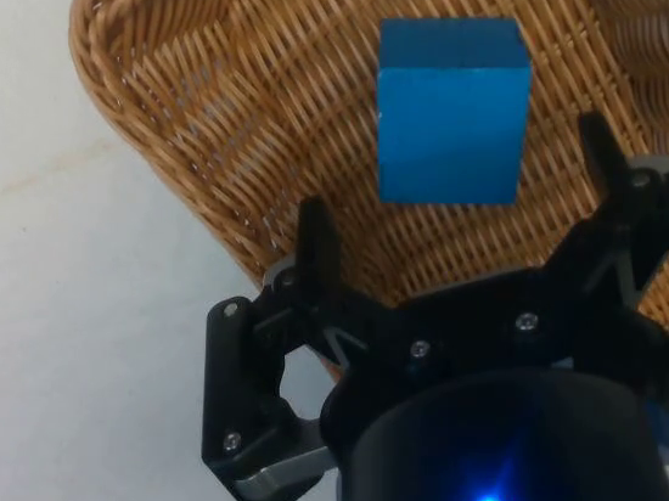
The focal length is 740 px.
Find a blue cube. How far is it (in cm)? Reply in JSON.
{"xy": [453, 88], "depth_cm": 23.9}
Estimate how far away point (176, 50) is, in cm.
26.8
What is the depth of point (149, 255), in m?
0.365
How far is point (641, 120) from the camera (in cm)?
29.8
